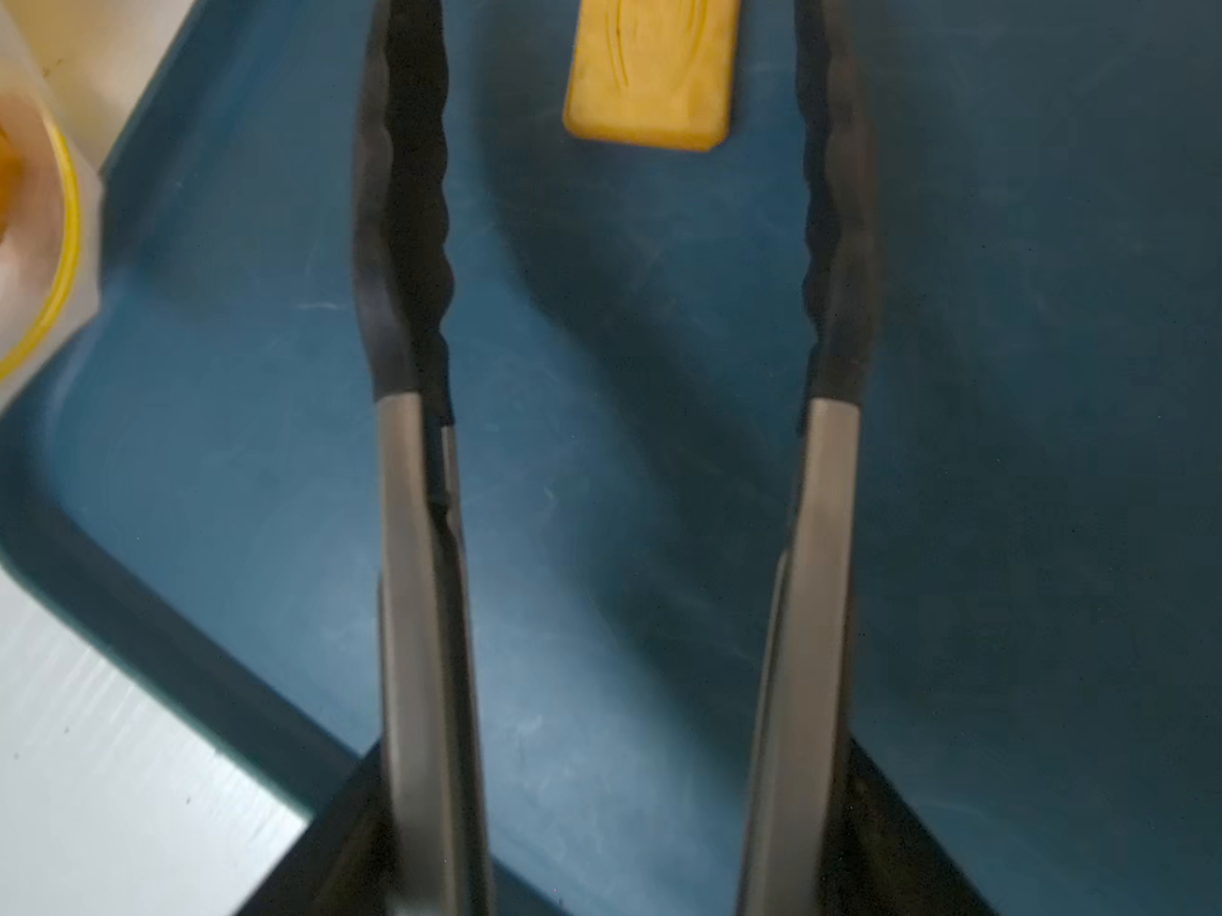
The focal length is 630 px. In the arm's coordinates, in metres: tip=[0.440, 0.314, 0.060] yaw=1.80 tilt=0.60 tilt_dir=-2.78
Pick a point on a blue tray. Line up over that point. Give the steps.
Blue tray: pixel (1171, 508)
Where the gripper would land: (623, 679)
Error right in the image ≈ 0.111 m
Error up in the image ≈ 0.035 m
Image right, in the arm's axes = (cos(yaw), sin(yaw)) = (cos(1.80), sin(1.80)) = (-0.227, 0.974)
Image up, in the arm's axes = (-sin(yaw), cos(yaw)) = (-0.974, -0.227)
Move = error right × image right + error up × image up = 0.111 × (-0.227, 0.974) + 0.035 × (-0.974, -0.227) = (-0.059, 0.100) m
New position = tip + move = (0.440, 0.314) + (-0.059, 0.100) = (0.381, 0.414) m
Distance to move = √((-0.059)² + 0.100²) = 0.116 m
Lined up before the move (within 0.02 m)? 0.116 ≥ 0.02, so no
